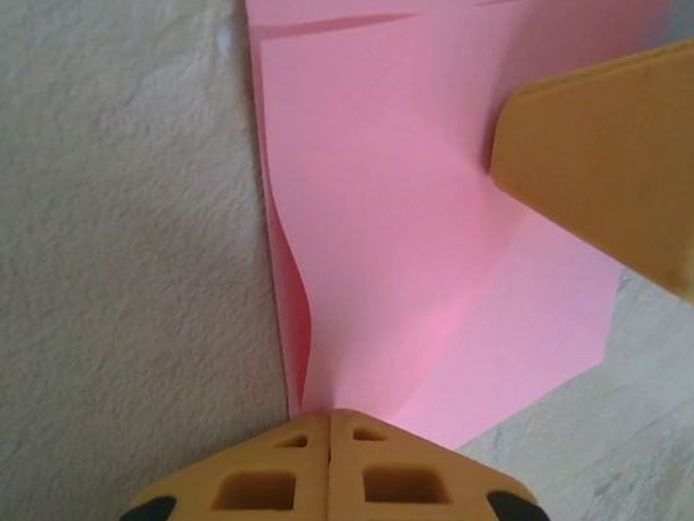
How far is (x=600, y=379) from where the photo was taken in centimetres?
15.5

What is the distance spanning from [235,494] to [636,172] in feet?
0.237

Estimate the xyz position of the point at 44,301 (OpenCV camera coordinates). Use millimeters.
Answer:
(-37, 5, 59)

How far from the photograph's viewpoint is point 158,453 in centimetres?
7.6

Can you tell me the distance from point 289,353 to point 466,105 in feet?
0.168

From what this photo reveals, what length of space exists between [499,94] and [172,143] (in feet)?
0.192

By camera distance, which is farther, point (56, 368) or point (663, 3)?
point (663, 3)

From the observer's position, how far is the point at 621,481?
0.651ft

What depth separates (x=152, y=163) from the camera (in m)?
0.060

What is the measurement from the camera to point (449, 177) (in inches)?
3.53

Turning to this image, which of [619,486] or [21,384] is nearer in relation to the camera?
[21,384]

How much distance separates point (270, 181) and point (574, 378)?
0.115 metres

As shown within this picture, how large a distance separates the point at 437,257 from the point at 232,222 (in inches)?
1.66

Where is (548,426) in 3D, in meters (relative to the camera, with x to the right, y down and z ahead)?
(0.058, 0.047, 0.147)

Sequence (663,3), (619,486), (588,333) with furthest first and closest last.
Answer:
(619,486) → (588,333) → (663,3)

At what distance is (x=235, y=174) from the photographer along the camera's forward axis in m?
0.067

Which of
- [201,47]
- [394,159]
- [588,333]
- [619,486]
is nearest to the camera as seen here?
[201,47]

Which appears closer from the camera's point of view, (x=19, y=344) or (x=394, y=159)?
(x=19, y=344)

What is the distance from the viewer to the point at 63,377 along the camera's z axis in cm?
6.3

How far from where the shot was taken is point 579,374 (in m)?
0.146

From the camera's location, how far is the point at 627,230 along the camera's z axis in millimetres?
72

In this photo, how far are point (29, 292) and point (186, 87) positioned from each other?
3.1 centimetres

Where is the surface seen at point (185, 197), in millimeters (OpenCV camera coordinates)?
(-21, -8, 64)
